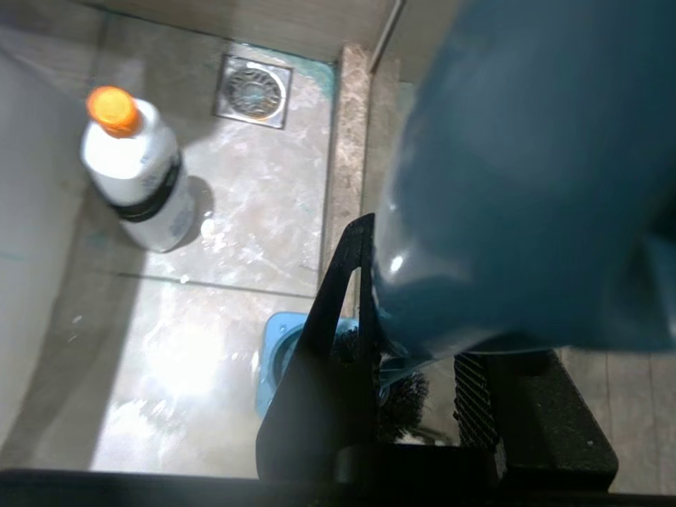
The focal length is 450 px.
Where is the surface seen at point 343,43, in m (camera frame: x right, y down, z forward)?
(0.009, -0.290, 0.621)

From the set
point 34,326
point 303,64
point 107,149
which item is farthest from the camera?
point 303,64

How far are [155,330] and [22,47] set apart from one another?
405 millimetres

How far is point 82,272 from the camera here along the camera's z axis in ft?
1.84

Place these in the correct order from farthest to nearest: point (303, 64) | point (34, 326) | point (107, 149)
point (303, 64)
point (34, 326)
point (107, 149)

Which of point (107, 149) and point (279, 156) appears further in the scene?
point (279, 156)

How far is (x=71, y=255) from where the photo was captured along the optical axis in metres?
0.56

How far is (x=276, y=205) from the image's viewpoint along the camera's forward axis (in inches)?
24.07

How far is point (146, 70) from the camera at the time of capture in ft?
2.09

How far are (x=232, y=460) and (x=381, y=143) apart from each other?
0.43 m

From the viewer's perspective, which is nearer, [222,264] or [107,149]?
[107,149]

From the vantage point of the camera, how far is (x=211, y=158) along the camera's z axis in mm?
619

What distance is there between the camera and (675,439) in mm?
615

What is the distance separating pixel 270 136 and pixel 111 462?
44.2 cm

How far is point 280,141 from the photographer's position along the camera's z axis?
2.088 ft

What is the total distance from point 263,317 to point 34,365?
0.836ft

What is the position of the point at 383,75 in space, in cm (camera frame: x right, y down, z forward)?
(6.2, -24.0, 60.5)

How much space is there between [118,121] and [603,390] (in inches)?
26.60

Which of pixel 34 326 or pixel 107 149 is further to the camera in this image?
pixel 34 326

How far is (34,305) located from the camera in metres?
0.52

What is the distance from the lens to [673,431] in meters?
0.62

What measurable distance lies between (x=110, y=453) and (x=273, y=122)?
1.498 feet

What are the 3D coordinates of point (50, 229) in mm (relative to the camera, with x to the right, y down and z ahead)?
(-327, -27, 536)
